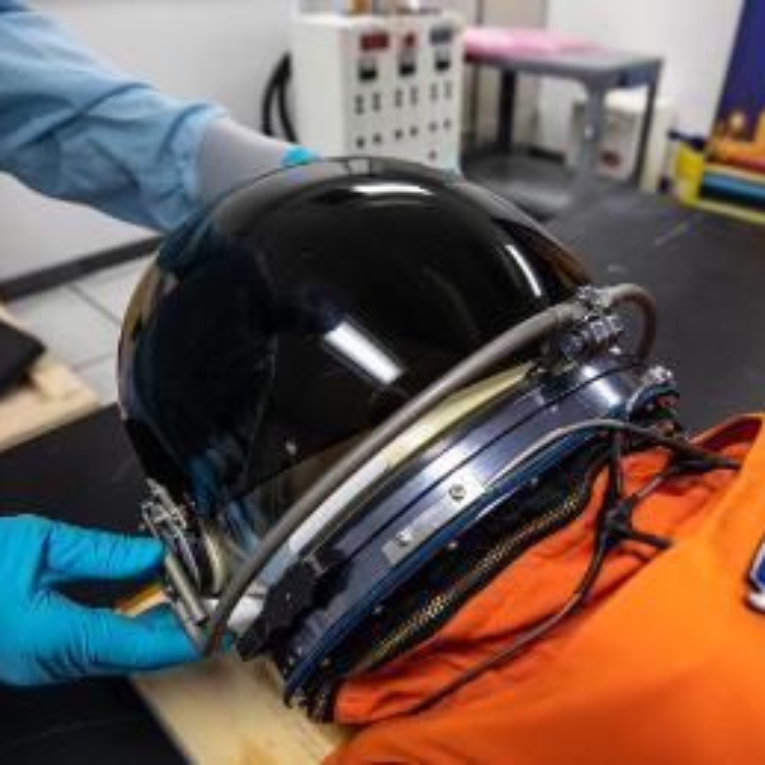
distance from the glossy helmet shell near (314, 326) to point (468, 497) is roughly 11.3 cm
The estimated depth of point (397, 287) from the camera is 42.3 cm.
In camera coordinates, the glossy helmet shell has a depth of 41.3 cm.
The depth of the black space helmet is 40.9 cm.
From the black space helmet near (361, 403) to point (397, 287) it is 6.2 cm.
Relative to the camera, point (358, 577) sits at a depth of 39.8 cm.
